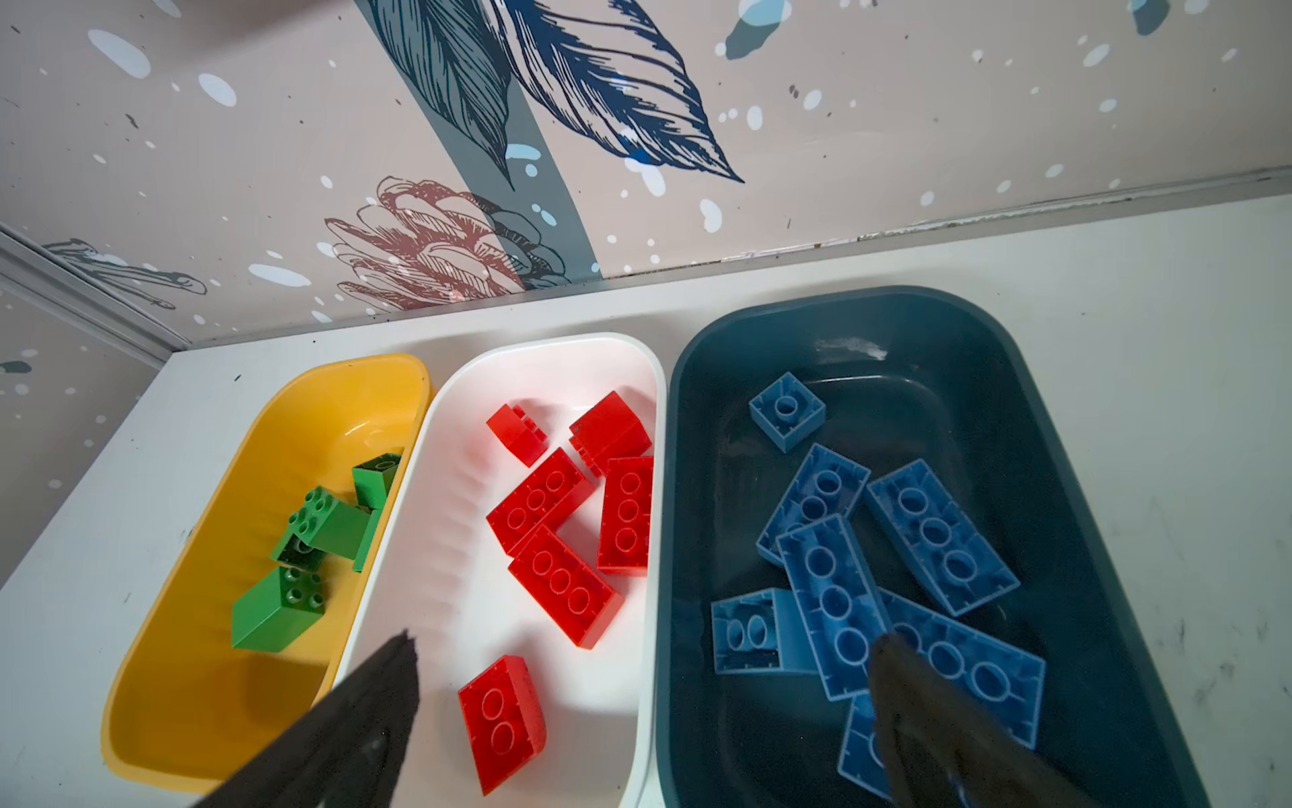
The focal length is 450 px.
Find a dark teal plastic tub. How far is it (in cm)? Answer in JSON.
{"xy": [912, 368], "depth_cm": 26.7}
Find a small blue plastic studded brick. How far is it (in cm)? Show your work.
Pixel: (787, 411)
Endpoints: (763, 431), (811, 393)
Size in the image = √((811 − 763)² + (431 − 393)²) = 61 px
Real size ≈ 3.7 cm
Distance from the camera = focal length × real size ÷ size in the image = 450 × 3.7 ÷ 61 = 27.3 cm
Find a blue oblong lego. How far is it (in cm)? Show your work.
Pixel: (962, 574)
Endpoints: (907, 564), (967, 516)
Size in the image = √((967 − 907)² + (564 − 516)²) = 77 px
Real size ≈ 3.6 cm
Distance from the camera = focal length × real size ÷ size in the image = 450 × 3.6 ÷ 77 = 21.0 cm
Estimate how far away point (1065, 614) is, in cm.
17.5
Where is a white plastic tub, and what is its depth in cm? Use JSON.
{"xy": [446, 590], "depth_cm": 28.9}
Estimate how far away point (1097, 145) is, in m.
0.304
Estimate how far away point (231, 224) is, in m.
0.454
